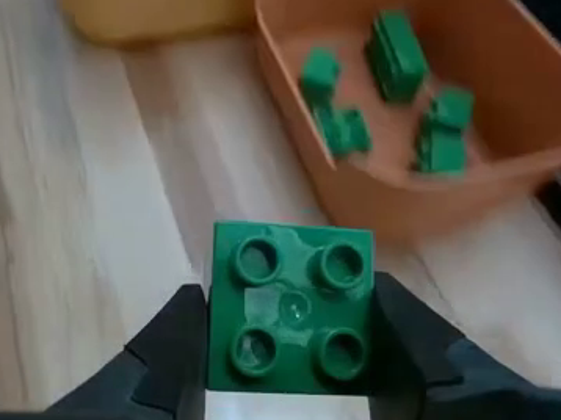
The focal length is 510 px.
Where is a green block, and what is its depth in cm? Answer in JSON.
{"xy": [292, 273], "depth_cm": 9.6}
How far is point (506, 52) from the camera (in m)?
0.32
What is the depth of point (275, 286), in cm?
9.6
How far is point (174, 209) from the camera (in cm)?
31.1
